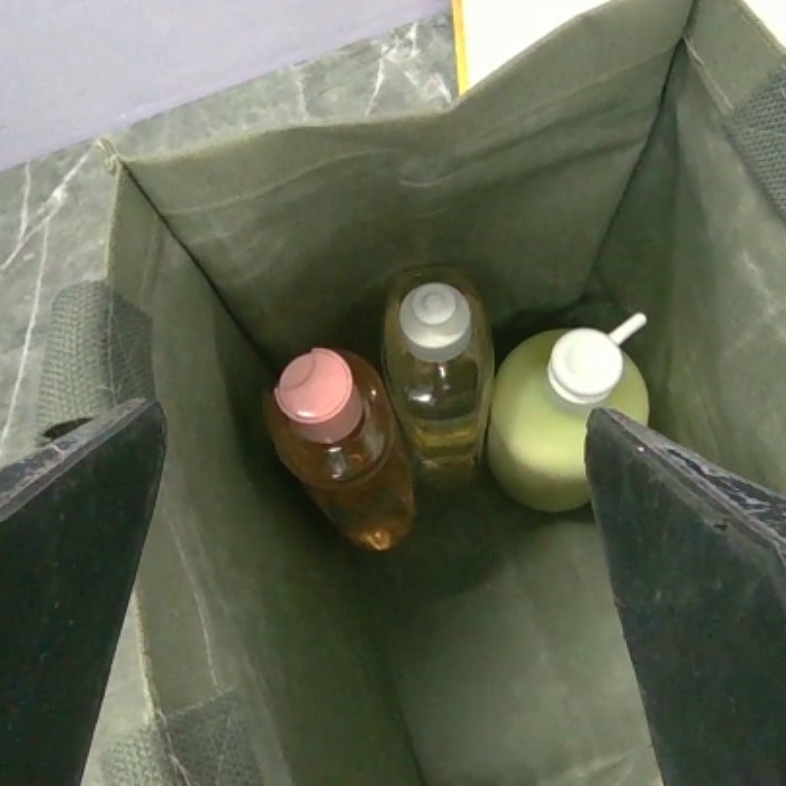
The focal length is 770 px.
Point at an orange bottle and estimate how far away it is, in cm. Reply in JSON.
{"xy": [331, 421], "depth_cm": 29.2}
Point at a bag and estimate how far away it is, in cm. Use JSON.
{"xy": [681, 172], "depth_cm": 28.9}
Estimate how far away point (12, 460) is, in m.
0.508
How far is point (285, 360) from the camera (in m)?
0.379
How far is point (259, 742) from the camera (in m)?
0.195
